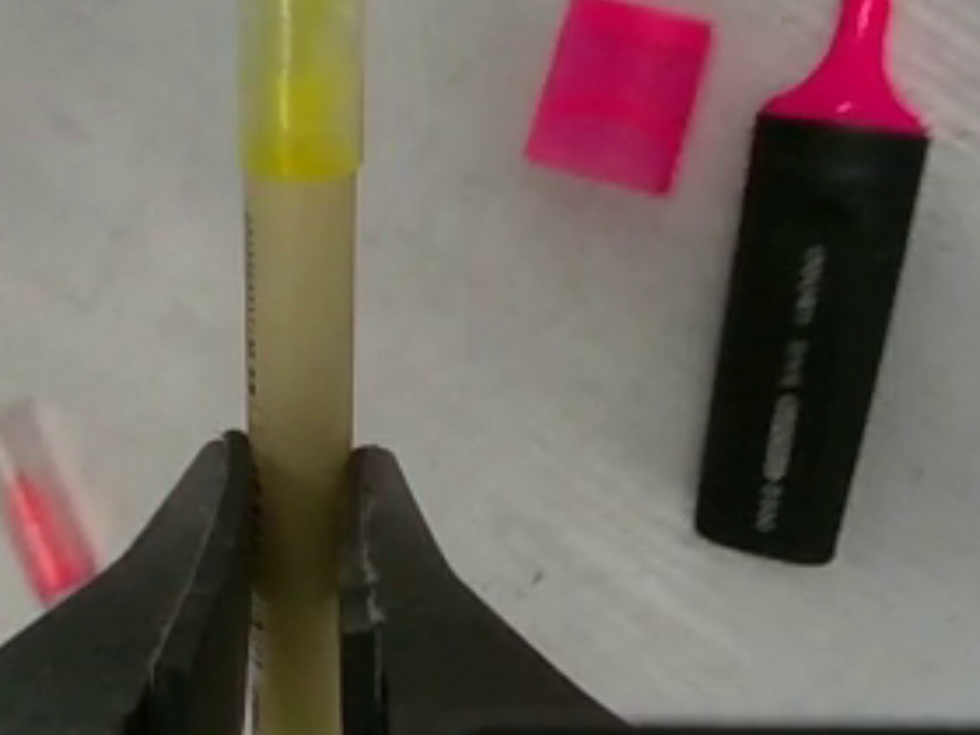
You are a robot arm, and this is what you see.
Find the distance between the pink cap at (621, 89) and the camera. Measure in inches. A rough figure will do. about 9 in
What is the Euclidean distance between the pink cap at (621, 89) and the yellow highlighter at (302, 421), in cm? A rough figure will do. about 12 cm
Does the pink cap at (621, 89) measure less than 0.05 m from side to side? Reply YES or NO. YES
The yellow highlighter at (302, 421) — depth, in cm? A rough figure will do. about 13 cm
